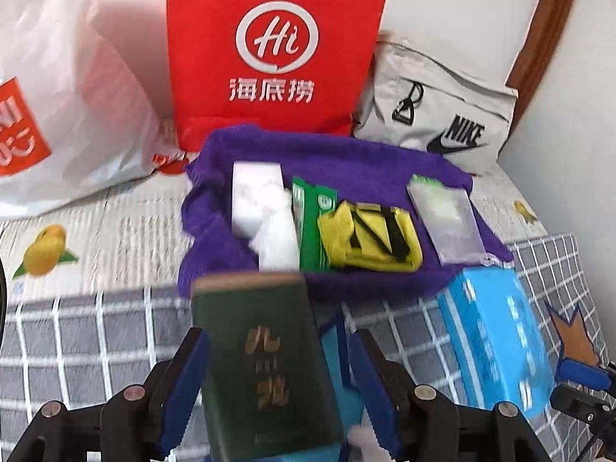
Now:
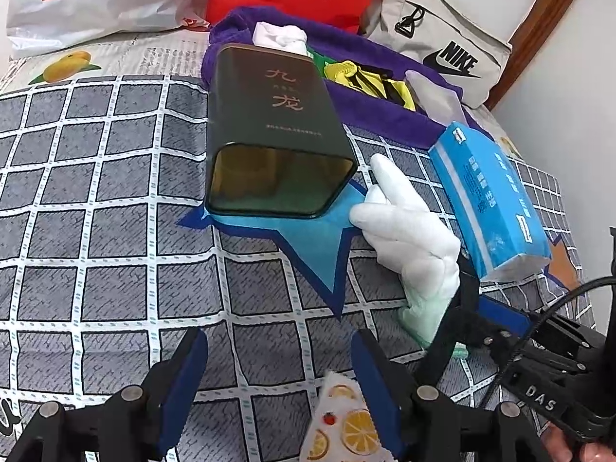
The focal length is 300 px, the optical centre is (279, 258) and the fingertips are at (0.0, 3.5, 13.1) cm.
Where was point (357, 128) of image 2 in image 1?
[358, 304]
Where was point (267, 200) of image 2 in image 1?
[269, 452]
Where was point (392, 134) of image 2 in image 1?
[397, 294]
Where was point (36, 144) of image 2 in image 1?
[46, 382]
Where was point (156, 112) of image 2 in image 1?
[147, 353]
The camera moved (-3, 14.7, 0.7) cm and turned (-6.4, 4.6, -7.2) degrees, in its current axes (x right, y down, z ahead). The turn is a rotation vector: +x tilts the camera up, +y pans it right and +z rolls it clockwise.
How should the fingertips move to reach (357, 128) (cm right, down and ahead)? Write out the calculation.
Match in image 1: (358, 304)
Lens distortion: too large to triangulate
Depth by eye ≈ 26.7 cm
Right of the camera ≈ 7.7 cm
Down from the camera ≈ -12.8 cm
From the fingertips = (right, down, depth) - fingertips = (7.7, -12.8, 26.7) - (0.0, 3.5, 13.1) = (7.7, -16.3, 13.6) cm
Between the fingers? no
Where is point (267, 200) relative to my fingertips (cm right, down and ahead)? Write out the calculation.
Match in image 1: (269, 452)
Lens distortion: too large to triangulate
Depth by eye ≈ 18.1 cm
Right of the camera = (x - centre x) * depth / focal length = (267 - 279) * 18.1 / 300 = -0.7 cm
Down from the camera = (y - centre y) * depth / focal length = (200 - 258) * 18.1 / 300 = -3.5 cm
From the fingertips = (right, down, depth) - fingertips = (-0.7, -3.5, 18.1) - (0.0, 3.5, 13.1) = (-0.7, -7.0, 5.0) cm
Between the fingers? no
